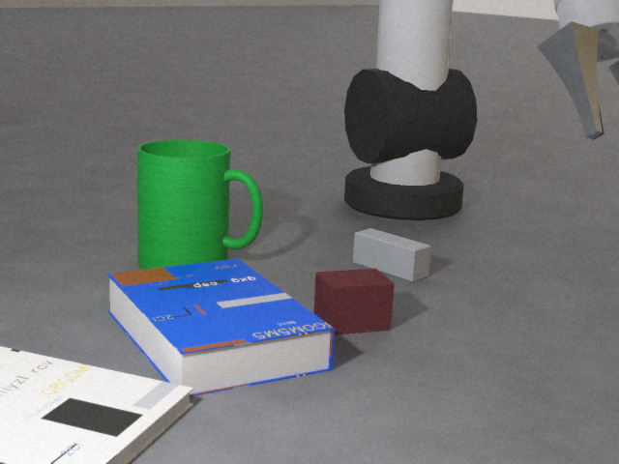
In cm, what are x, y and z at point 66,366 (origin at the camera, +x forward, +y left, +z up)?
(64.0, 16.6, -9.2)

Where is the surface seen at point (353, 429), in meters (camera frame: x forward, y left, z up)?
(0.599, -0.028, -0.126)

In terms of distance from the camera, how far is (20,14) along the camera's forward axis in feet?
13.02

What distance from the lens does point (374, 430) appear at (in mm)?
599

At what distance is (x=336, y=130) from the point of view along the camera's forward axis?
1.63m

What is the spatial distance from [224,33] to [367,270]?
2.83 m

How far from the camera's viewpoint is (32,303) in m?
0.79

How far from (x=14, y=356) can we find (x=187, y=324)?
0.12 m

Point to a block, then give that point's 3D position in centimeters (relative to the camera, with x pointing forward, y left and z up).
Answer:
(392,254), at (88.8, -7.8, -2.2)

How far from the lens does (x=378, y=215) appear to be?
3.587 ft

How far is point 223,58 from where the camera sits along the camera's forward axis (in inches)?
104.65

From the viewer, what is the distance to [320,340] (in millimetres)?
674

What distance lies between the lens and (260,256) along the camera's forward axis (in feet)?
3.06

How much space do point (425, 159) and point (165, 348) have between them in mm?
531

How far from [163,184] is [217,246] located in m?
0.08

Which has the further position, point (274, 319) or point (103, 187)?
point (103, 187)

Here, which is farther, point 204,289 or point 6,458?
point 204,289

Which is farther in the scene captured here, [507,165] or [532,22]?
[532,22]
